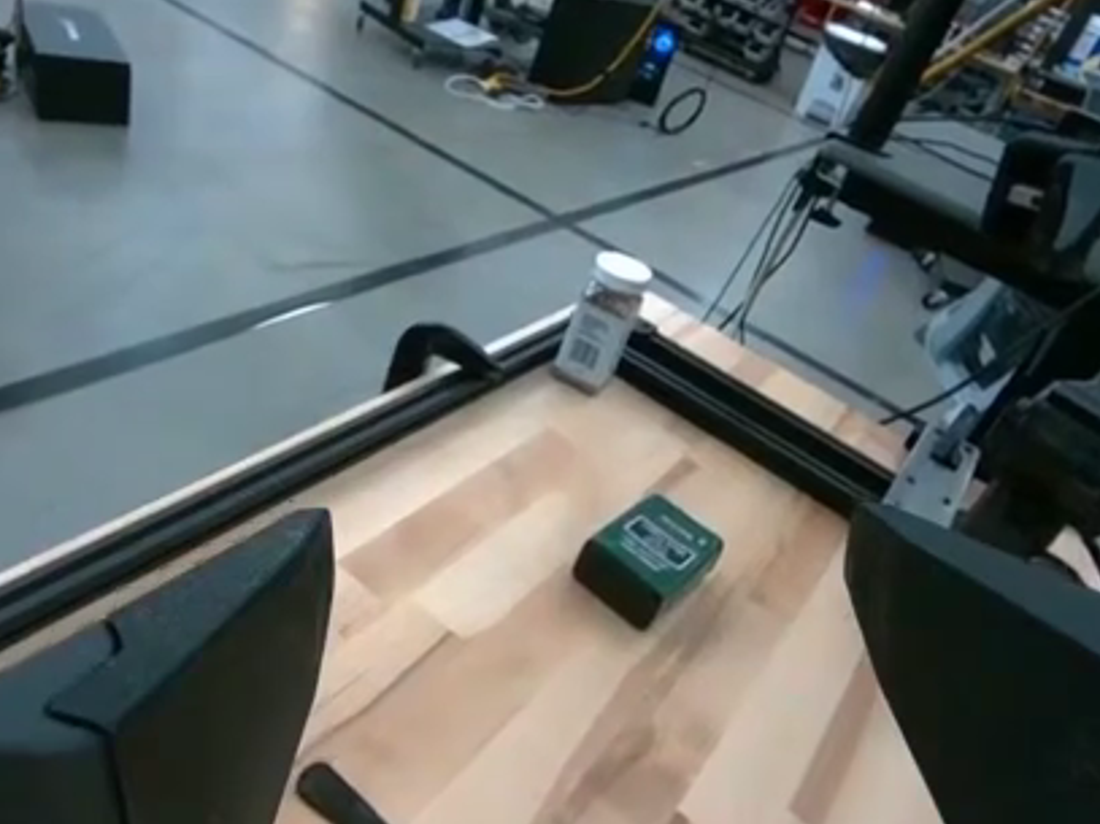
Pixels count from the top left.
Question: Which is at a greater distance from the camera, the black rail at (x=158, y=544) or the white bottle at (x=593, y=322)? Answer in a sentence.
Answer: Between the black rail at (x=158, y=544) and the white bottle at (x=593, y=322), the one lying at greater depth is the white bottle.

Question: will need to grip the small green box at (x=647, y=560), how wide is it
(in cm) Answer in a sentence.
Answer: The width of the small green box at (x=647, y=560) is 6.2 cm.

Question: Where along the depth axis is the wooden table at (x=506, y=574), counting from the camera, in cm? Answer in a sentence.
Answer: The wooden table at (x=506, y=574) has a depth from the camera of 52.2 cm.

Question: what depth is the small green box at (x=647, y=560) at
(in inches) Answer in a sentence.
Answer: The small green box at (x=647, y=560) has a depth from the camera of 20.5 in.

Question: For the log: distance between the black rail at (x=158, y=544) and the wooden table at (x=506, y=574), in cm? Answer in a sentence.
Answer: The straight-line distance between the black rail at (x=158, y=544) and the wooden table at (x=506, y=574) is 19.6 cm.

